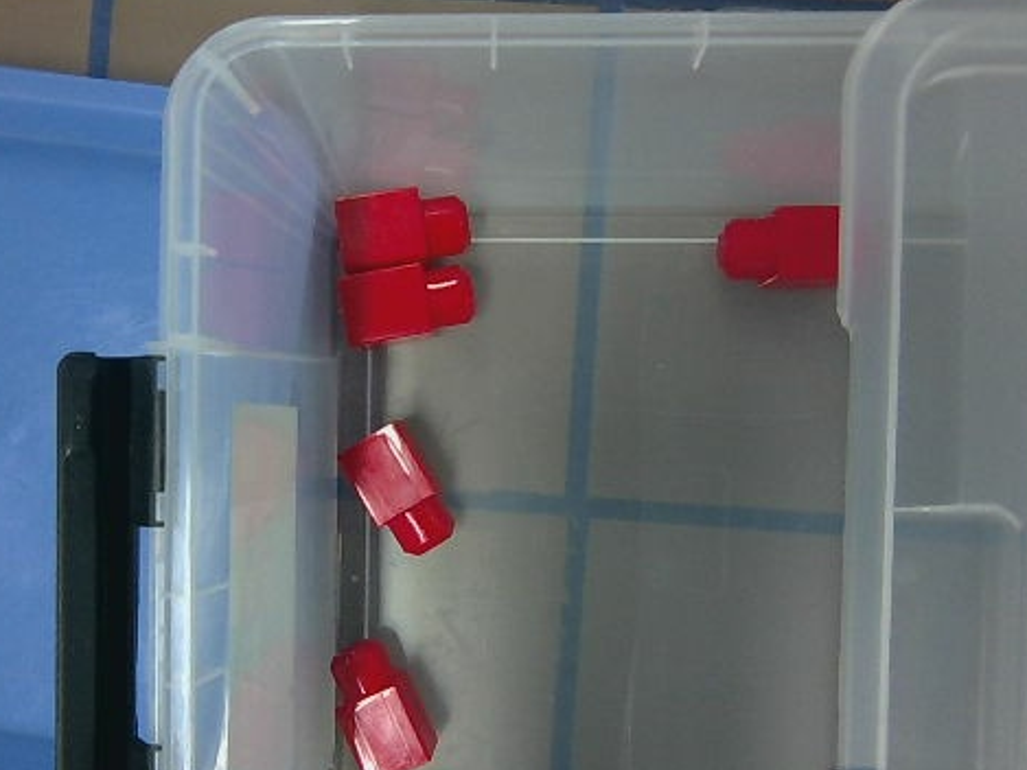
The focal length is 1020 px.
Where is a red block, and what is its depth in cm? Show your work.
Position in the image: (384, 718)
Opposite edges: (339, 727), (414, 691)
Apparent size = sqrt((414 - 339)**2 + (727 - 691)**2) = 83 px
Real size ~ 3.6 cm
Distance from the camera = focal length * real size / apparent size = 1020 * 3.6 / 83 = 44.2 cm
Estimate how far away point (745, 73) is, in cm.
31.4
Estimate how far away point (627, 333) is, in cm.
46.2
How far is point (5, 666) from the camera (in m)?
0.482
